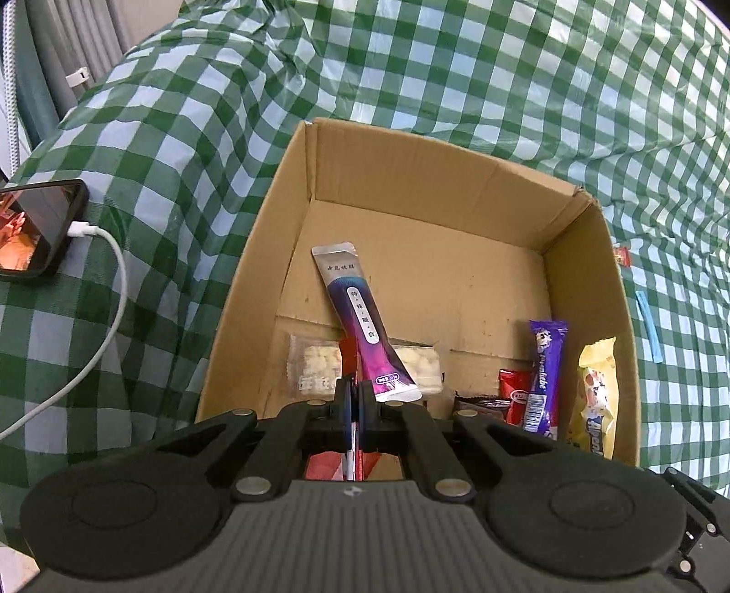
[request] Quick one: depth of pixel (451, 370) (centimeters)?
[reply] 26.9 centimeters
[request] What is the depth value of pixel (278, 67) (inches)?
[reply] 13.6 inches
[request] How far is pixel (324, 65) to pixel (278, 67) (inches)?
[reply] 2.8 inches
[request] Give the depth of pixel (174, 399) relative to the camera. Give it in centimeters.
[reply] 24.9 centimeters
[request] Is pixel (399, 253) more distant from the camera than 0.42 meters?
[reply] No
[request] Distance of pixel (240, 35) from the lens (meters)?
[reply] 0.293 meters
